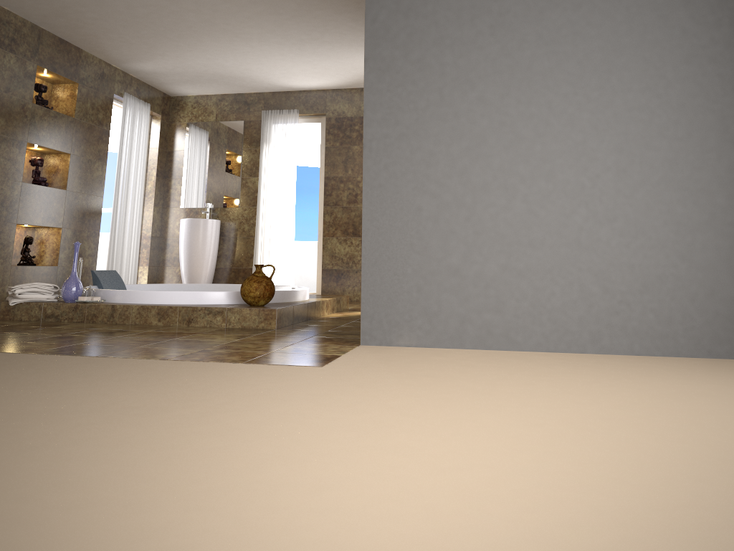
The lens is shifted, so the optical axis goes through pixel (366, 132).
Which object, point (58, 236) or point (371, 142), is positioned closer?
point (371, 142)

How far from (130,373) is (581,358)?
1.90m

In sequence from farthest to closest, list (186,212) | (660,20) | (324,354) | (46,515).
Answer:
(186,212) → (660,20) → (324,354) → (46,515)

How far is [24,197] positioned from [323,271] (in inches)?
126

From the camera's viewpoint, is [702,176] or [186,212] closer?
[702,176]

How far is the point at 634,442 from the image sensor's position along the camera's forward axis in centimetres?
144

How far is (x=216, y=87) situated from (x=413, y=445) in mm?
6600

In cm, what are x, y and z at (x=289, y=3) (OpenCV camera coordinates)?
(-64, -107, 510)

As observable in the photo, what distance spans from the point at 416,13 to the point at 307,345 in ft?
6.08

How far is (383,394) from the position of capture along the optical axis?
193 cm

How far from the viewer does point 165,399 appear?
6.01ft

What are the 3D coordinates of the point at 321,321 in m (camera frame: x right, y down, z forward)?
(-0.33, 1.36, 4.47)

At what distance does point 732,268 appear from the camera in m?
2.88

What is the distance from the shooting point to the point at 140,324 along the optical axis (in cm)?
404

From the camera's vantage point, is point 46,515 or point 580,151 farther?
point 580,151

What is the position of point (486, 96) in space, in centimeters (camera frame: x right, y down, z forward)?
(63, -19, 328)

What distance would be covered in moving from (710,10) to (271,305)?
3.18 meters

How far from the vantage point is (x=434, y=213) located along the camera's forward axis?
320 centimetres

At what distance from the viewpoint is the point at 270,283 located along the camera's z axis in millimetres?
4118

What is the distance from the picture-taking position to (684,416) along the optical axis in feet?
5.57

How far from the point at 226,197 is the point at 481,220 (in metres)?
4.95

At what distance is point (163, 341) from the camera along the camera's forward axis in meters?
3.20

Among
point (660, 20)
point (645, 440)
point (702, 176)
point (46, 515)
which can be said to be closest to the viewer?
point (46, 515)
